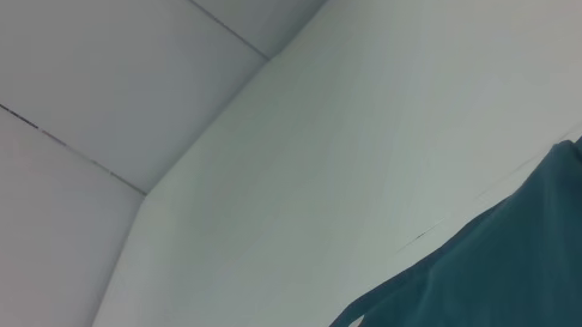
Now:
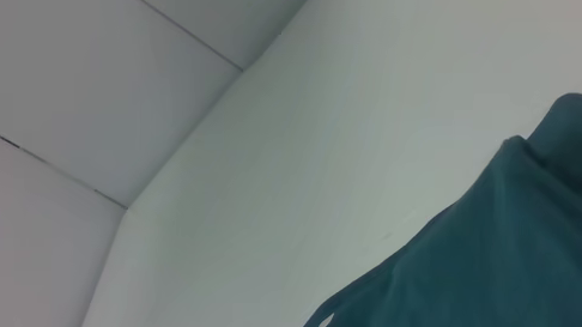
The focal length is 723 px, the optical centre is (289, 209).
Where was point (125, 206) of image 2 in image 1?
[144, 192]
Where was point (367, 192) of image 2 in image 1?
[398, 190]
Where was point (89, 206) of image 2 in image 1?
[107, 192]
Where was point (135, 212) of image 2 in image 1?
[154, 200]
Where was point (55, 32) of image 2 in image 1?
[79, 17]
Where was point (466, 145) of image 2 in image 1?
[507, 147]
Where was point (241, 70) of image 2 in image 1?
[267, 59]
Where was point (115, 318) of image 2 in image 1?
[133, 306]
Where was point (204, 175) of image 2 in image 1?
[225, 165]
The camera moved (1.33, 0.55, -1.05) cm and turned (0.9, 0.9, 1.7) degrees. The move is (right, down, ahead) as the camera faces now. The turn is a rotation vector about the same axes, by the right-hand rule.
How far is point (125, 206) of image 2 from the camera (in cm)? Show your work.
In image 1: (144, 192)
Lens distortion: small
Corrected for the turn = (144, 192) rotated by (-0.9, -0.9, -1.7) degrees = (132, 208)
Shift in x = 132 − 125 = 7 px, too small to triangulate
Estimated depth ≈ 132.2 cm
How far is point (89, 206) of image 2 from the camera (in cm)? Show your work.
In image 1: (107, 192)
Lens distortion: small
Corrected for the turn = (107, 192) rotated by (-0.9, -0.9, -1.7) degrees = (95, 209)
Shift in x = 95 − 89 = 6 px, too small to triangulate
Estimated depth ≈ 128.0 cm
